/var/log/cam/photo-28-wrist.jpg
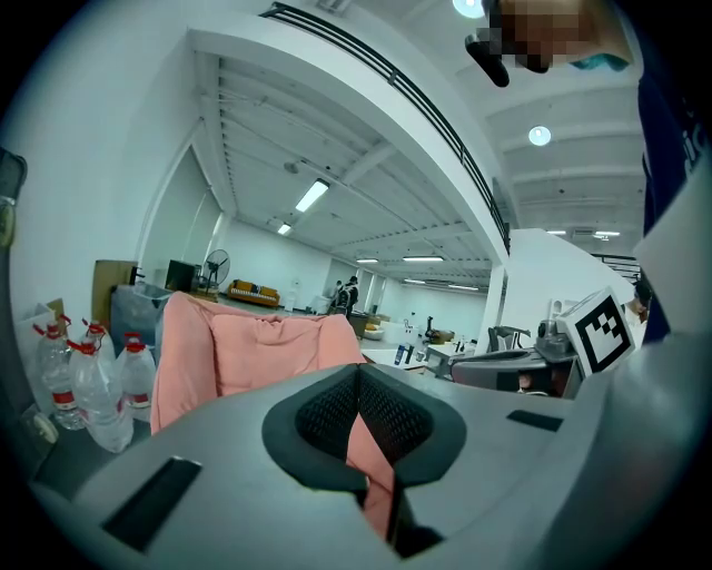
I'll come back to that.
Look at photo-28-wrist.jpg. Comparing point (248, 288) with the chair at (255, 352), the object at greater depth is point (248, 288).
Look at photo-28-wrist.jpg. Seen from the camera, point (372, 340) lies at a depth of 5.10 m.
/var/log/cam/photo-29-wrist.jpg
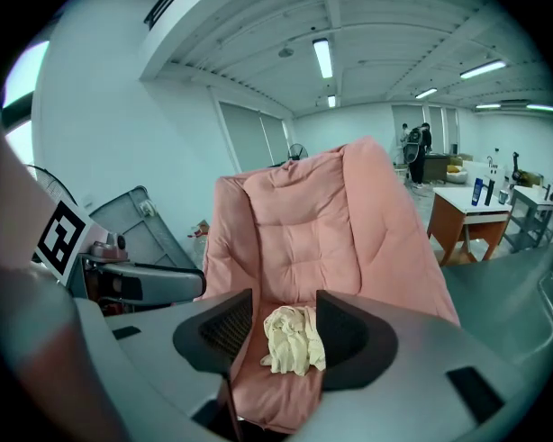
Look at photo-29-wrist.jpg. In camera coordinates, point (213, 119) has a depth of 1.77 m.
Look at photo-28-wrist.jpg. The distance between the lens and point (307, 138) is 1.65 m.
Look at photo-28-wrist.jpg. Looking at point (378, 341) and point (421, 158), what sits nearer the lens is point (421, 158).
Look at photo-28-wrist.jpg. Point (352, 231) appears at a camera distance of 4.58 m.
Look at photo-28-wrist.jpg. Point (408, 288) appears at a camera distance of 6.30 m.
